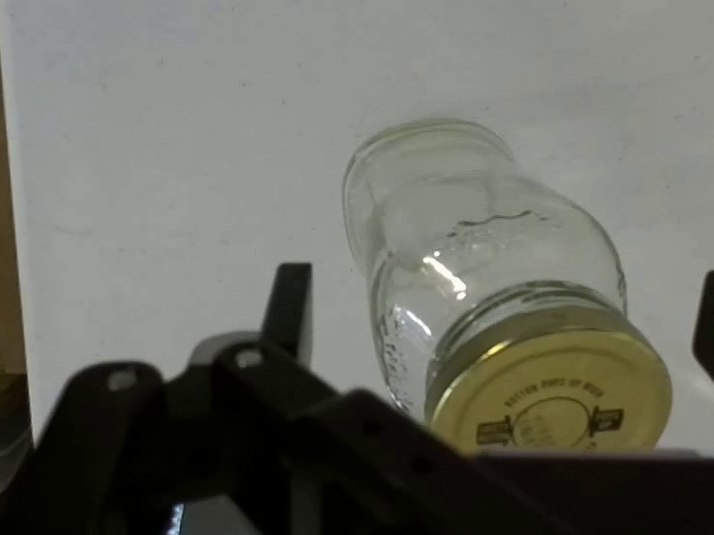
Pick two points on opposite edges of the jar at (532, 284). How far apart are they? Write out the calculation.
Physical span ≈ 7.8 cm
Edges: (372, 325), (620, 263)
Span in the image = √((620 - 372)² + (325 - 263)²) = 256 px
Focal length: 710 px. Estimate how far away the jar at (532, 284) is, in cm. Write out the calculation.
Distance = focal length × physical span / span in the image = 710 × 7.8 / 256 = 21.6 cm
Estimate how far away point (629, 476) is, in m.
0.092
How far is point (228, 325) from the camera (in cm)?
36.0
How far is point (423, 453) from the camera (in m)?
0.087
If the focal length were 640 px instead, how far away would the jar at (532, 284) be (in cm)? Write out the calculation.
Distance = focal length × physical span / span in the image = 640 × 7.8 / 256 = 19.5 cm
